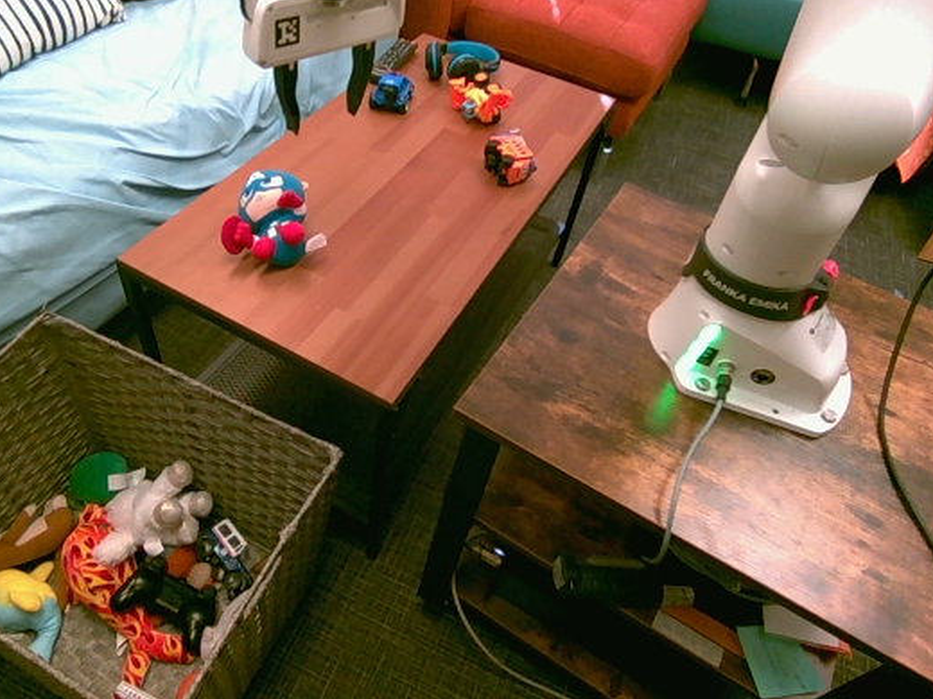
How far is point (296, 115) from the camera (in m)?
0.839
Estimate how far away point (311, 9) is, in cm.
75.7
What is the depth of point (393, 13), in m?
0.826
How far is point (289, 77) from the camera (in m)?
0.799
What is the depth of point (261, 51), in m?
0.746
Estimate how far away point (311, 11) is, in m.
0.758
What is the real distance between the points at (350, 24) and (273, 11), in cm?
10.4
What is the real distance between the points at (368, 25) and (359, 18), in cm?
1.7
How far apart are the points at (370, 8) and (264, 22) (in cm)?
13.9
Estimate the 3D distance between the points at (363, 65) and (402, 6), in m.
0.081
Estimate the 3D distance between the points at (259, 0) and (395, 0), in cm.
17.3
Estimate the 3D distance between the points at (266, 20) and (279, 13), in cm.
1.6
